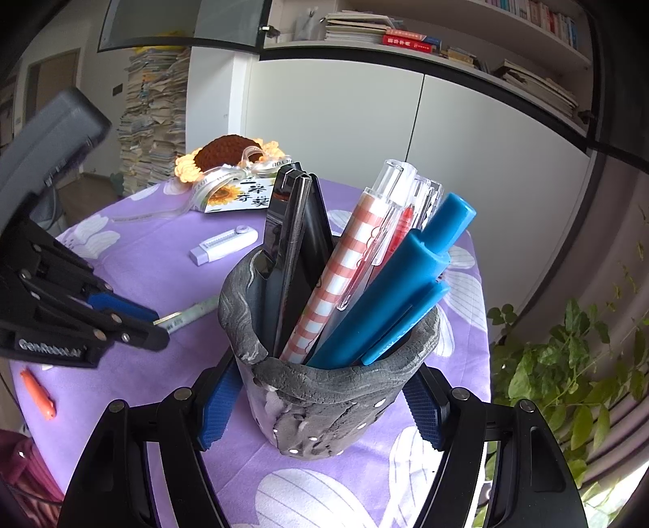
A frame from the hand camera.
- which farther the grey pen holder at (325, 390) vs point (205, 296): point (205, 296)
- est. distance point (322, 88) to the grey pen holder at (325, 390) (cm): 74
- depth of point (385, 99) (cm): 51
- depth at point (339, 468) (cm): 11
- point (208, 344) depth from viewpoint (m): 0.17
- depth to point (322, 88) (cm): 55
